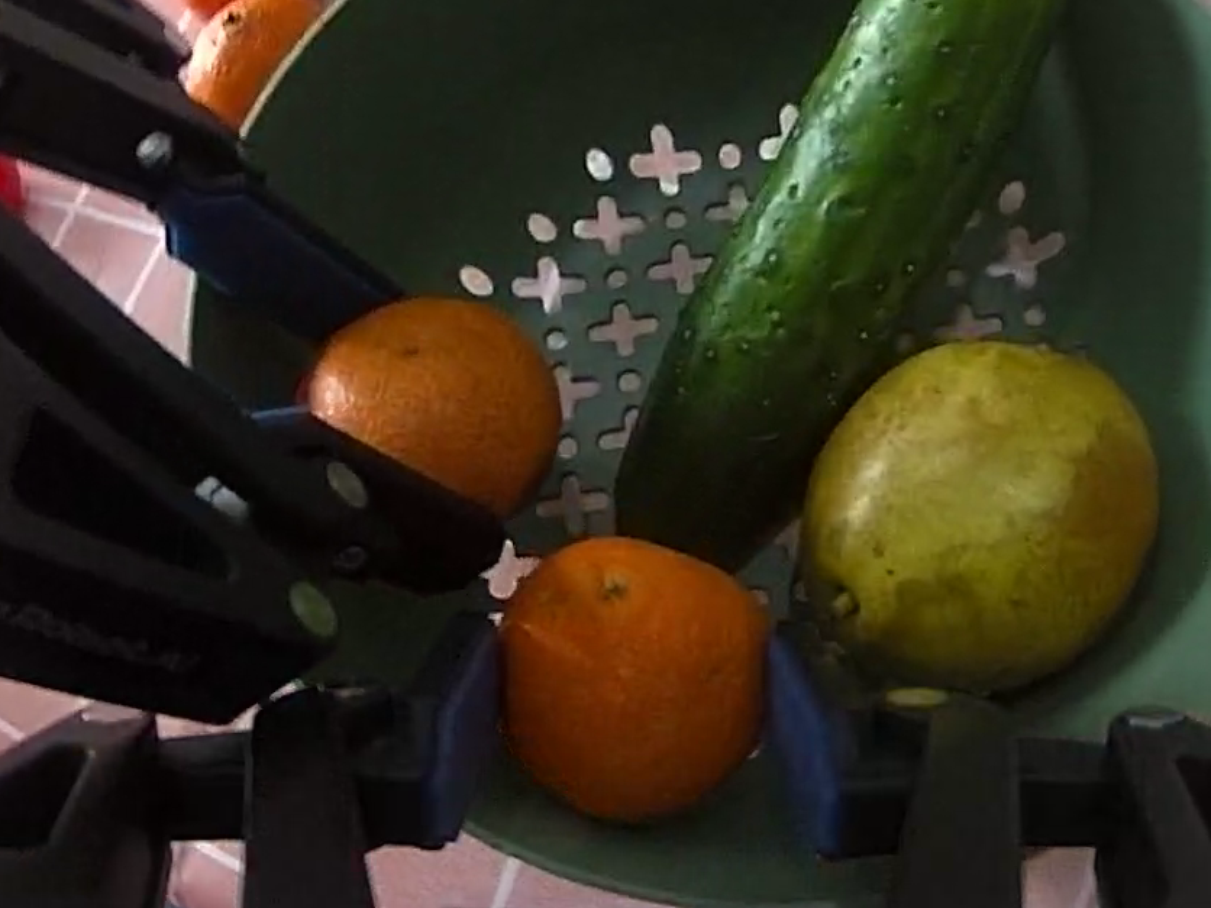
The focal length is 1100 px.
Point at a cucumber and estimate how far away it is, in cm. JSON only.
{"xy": [784, 336], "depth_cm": 19.3}
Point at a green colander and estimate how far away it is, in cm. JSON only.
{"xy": [543, 115], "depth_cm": 24.3}
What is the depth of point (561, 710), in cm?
13.5
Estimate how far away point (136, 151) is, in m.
0.15
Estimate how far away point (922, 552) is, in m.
0.17
